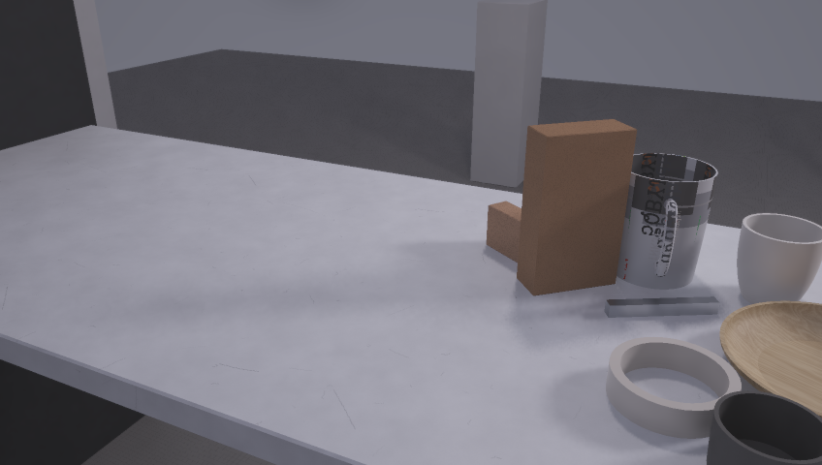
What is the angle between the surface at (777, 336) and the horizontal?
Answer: 22 degrees
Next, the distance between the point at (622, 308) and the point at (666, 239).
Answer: 7.3 centimeters
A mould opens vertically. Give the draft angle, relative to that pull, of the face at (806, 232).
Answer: 1 degree
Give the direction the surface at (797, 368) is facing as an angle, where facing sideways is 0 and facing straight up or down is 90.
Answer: 90 degrees
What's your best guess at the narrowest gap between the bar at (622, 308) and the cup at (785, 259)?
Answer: 3.5 centimeters
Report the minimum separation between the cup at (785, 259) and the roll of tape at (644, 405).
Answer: 13.4 centimeters
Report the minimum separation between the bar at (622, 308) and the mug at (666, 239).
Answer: 2.1 centimeters
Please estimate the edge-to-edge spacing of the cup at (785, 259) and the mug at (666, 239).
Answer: 3.0 centimeters
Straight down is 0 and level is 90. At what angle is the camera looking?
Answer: 66 degrees
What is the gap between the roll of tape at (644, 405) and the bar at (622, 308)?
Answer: 7.0 centimeters
